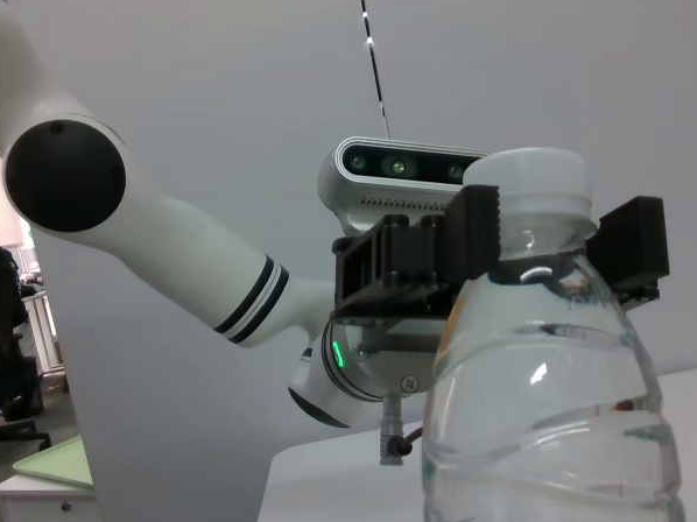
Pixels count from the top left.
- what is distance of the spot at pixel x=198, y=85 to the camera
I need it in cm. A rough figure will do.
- About 79 centimeters from the camera.
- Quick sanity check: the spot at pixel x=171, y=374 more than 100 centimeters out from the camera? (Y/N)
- N.
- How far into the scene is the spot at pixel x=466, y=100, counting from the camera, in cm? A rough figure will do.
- 79 centimeters.
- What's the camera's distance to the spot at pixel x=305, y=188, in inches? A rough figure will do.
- 32 inches, roughly.
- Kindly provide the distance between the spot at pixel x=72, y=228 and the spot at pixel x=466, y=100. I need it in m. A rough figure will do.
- Somewhere around 0.51 meters.
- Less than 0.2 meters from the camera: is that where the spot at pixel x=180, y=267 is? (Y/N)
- N.
